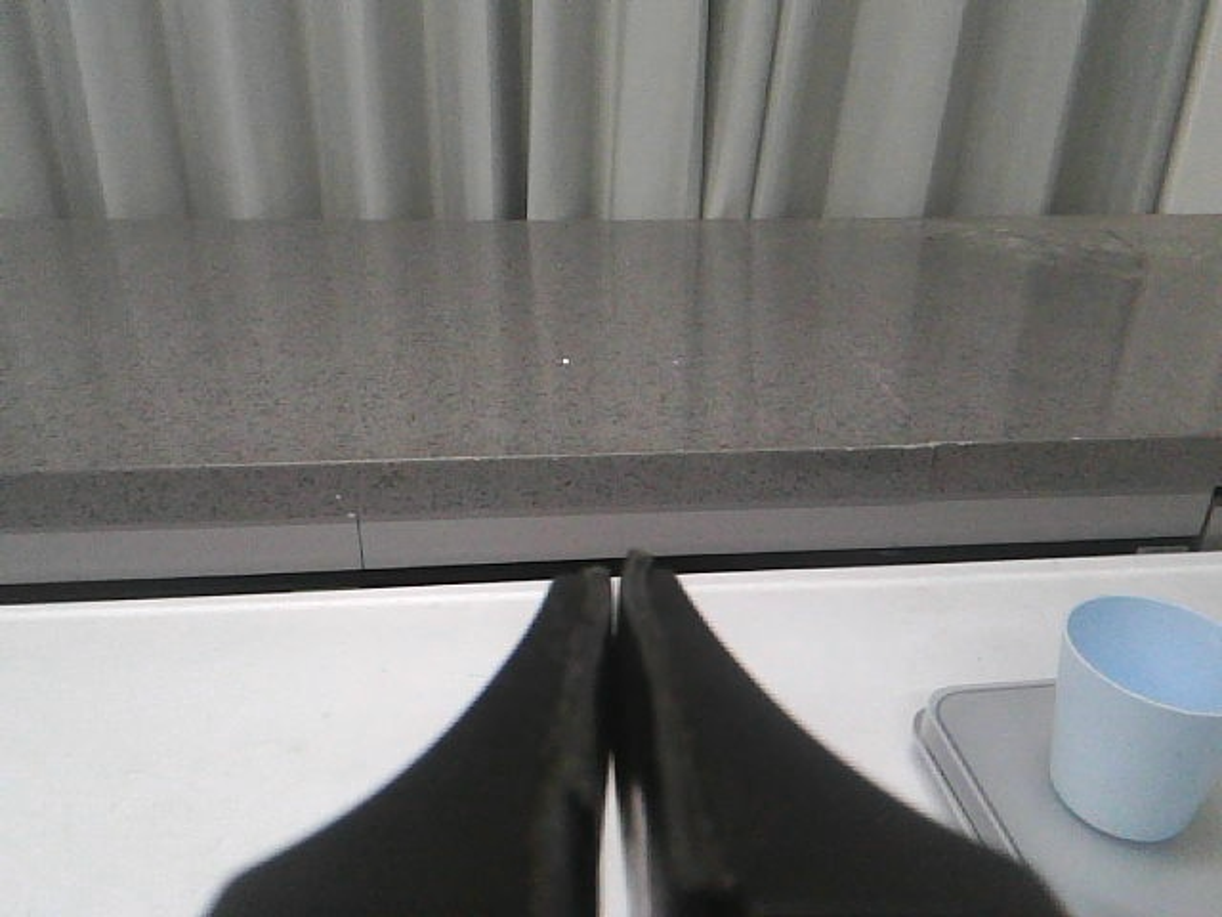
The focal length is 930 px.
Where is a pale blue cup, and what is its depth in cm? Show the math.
Pixel: (1165, 640)
Opposite edges: (1130, 840), (1149, 600)
Apparent span = sqrt((1149 - 1130)^2 + (840 - 600)^2) = 241 px
Actual span: about 10.0 cm
Depth = focal length * actual span / apparent span = 930 * 10.0 / 241 = 38.6 cm
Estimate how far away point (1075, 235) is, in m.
1.108
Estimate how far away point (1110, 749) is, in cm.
38.1
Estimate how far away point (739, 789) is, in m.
0.070
